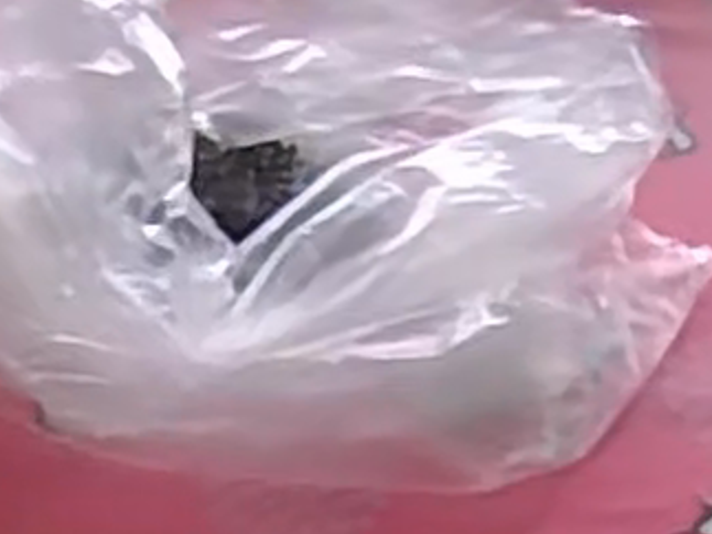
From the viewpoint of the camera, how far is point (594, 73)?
64.5 centimetres

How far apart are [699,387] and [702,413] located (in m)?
0.01

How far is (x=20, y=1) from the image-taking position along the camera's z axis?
0.63 m

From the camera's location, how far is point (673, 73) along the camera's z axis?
75.6cm

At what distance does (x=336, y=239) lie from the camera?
1.823ft

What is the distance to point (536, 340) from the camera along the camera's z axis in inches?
22.87

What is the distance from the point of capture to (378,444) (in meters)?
0.57

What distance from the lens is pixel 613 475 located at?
593 mm

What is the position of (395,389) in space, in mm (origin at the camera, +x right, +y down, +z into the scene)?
(13, 41, 570)

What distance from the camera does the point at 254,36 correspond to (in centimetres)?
65.4

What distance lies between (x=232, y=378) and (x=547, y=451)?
11.6 cm

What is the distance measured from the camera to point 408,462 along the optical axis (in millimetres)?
571

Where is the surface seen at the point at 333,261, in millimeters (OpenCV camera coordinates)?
(-7, -2, 553)

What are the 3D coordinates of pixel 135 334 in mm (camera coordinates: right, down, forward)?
(-72, 22, 551)
